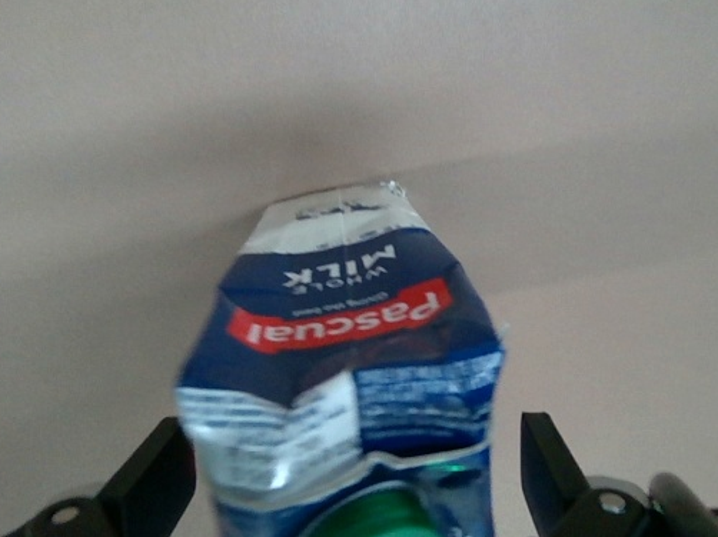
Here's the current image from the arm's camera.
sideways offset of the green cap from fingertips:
0.8 centimetres to the right
